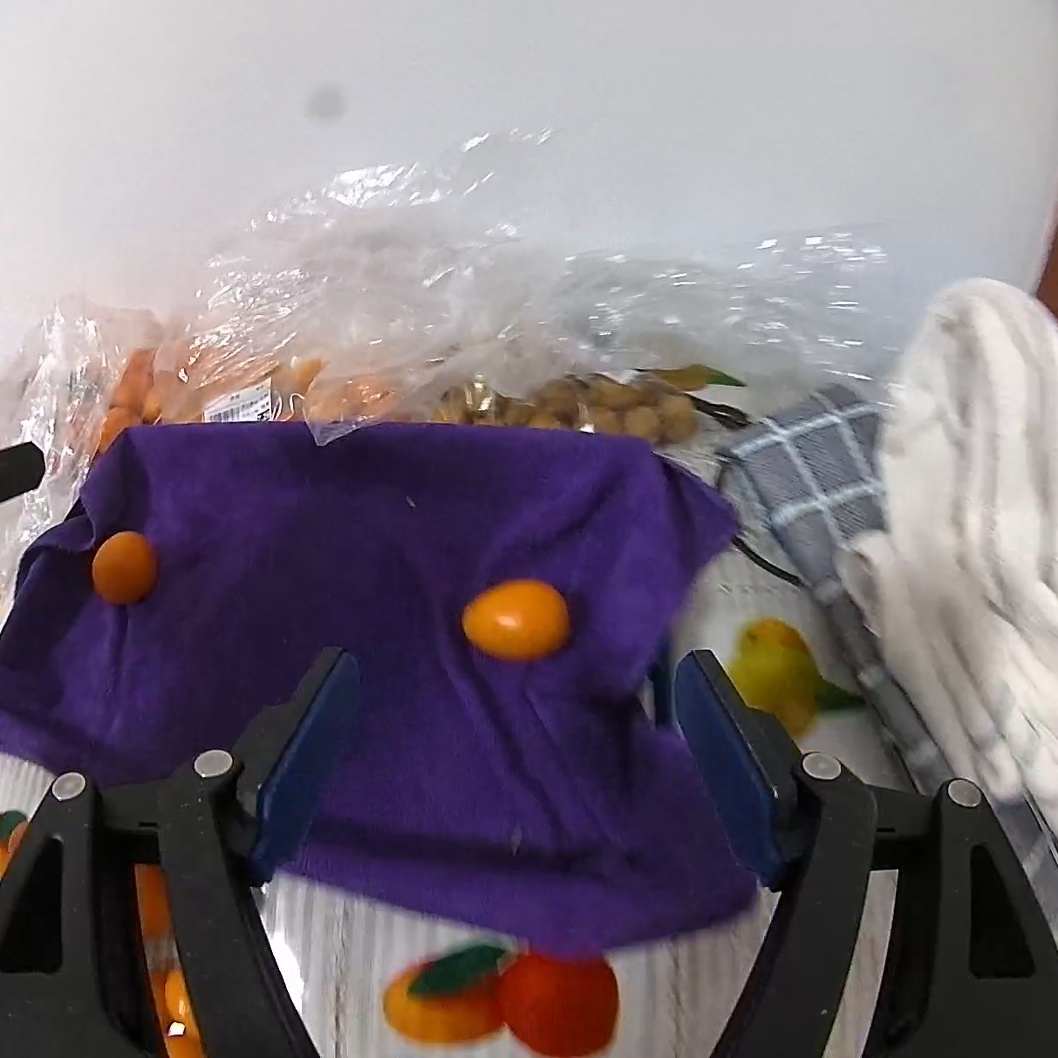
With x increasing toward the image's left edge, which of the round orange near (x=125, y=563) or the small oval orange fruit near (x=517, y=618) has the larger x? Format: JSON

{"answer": "the round orange"}

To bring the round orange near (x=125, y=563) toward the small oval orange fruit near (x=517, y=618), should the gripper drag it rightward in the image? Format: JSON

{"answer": "yes"}

